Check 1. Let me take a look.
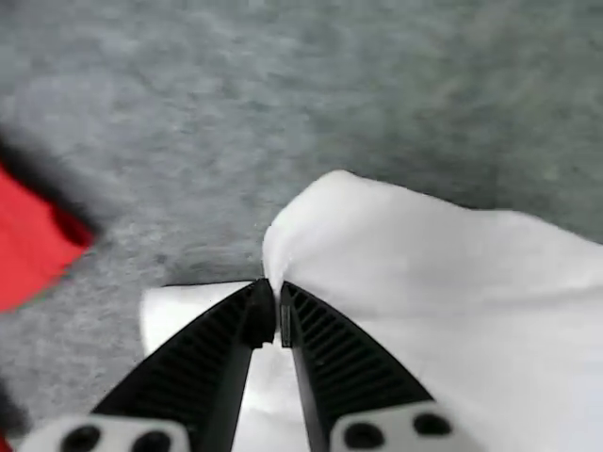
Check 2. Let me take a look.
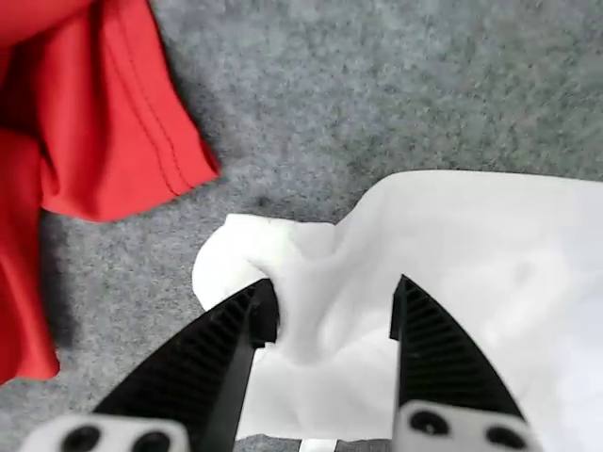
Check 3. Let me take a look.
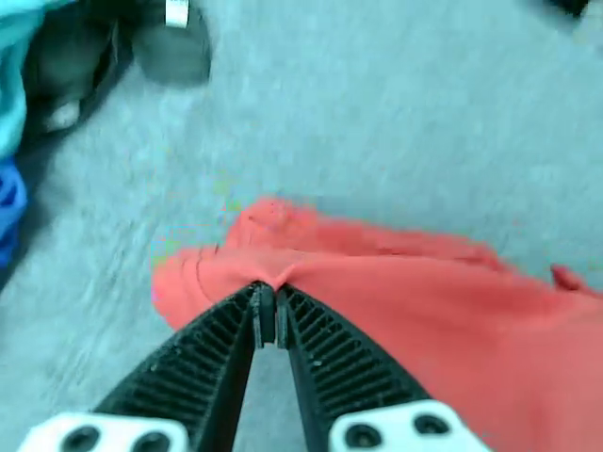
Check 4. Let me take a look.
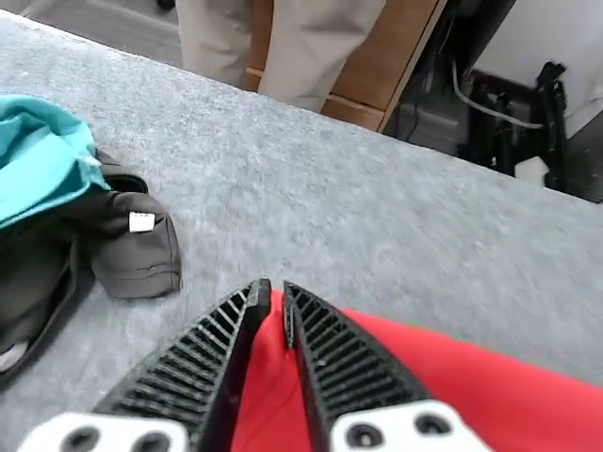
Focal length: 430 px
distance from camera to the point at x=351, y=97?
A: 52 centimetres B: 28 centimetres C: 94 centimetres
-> C
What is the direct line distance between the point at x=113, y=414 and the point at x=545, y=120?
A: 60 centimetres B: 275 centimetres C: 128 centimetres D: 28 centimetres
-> C
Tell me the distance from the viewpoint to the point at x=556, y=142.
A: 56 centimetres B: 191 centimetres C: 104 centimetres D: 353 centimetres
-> C
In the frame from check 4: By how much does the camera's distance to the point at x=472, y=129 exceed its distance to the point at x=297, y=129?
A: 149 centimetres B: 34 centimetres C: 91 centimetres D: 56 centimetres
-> C
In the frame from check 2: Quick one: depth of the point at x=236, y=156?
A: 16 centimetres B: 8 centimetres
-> A
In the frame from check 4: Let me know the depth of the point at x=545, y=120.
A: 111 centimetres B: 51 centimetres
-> A
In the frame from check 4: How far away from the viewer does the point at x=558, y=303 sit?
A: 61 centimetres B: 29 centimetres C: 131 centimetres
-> B
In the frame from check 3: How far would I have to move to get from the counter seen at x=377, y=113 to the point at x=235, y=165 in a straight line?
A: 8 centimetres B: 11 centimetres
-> B
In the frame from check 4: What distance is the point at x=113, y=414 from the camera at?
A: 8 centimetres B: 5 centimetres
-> A
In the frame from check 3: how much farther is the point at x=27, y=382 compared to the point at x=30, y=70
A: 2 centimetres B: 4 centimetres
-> B
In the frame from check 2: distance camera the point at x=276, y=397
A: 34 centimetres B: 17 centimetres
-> B
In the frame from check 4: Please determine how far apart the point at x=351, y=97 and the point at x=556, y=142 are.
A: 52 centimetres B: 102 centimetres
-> A
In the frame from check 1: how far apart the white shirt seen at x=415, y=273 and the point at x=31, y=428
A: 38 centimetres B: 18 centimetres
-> B
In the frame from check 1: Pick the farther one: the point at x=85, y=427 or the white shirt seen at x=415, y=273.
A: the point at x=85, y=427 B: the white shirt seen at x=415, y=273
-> B
